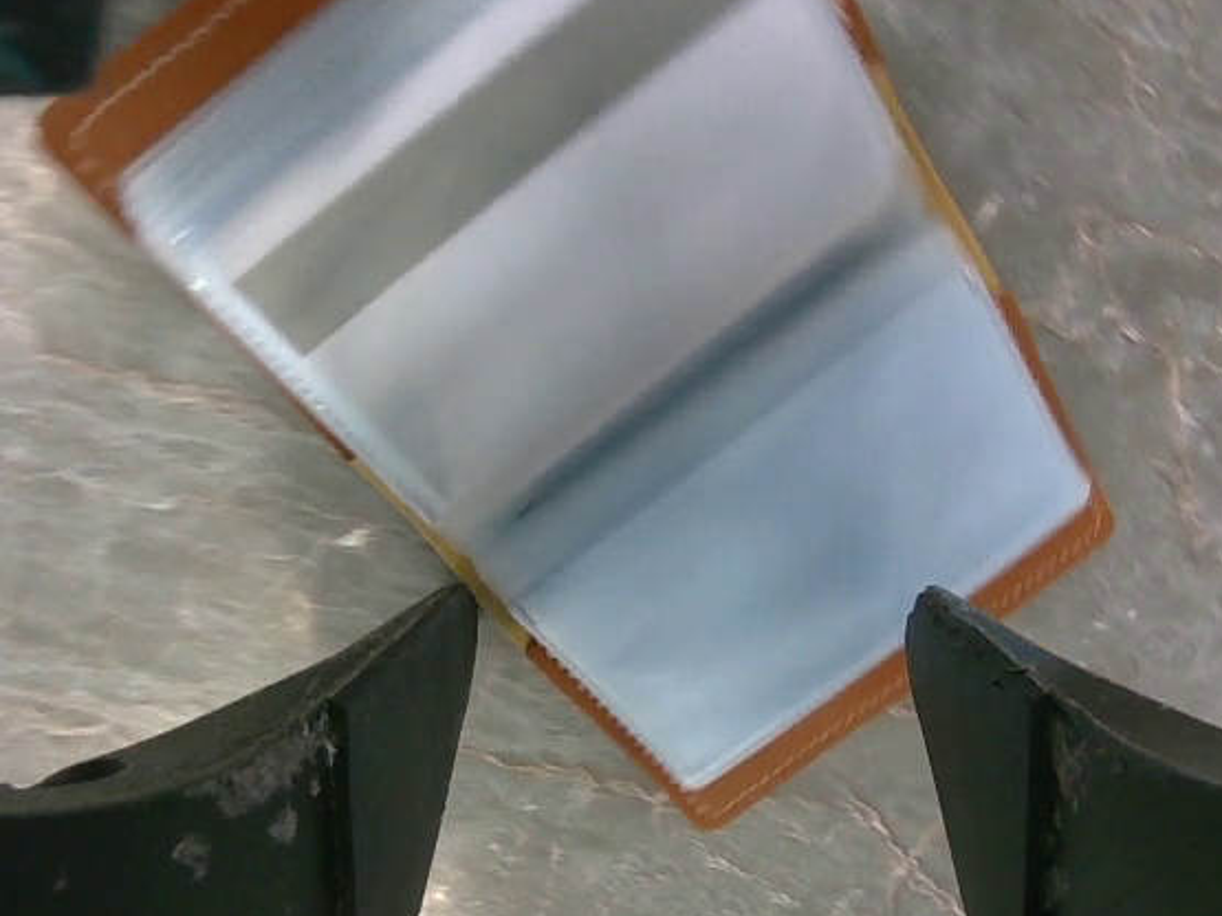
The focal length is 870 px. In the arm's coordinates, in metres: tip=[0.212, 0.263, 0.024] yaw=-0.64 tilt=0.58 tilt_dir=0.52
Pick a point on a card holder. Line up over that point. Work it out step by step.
Card holder: pixel (599, 271)
Going straight down, the gripper lands at: (688, 606)
Gap right in the image ≈ -0.012 m
Gap up in the image ≈ 0.057 m
Image right, in the arm's axes = (cos(yaw), sin(yaw)) = (cos(-0.64), sin(-0.64)) = (0.802, -0.597)
Image up, in the arm's axes = (-sin(yaw), cos(yaw)) = (0.597, 0.802)
Move = gap right × image right + gap up × image up = -0.012 × (0.802, -0.597) + 0.057 × (0.597, 0.802) = (0.024, 0.053) m
Goal = tip + move = (0.212, 0.263) + (0.024, 0.053) = (0.236, 0.316) m
Length of the move = √(0.024² + 0.053²) = 0.058 m
Lined up before moving (within 0.02 m)? 0.058 ≥ 0.02, so no
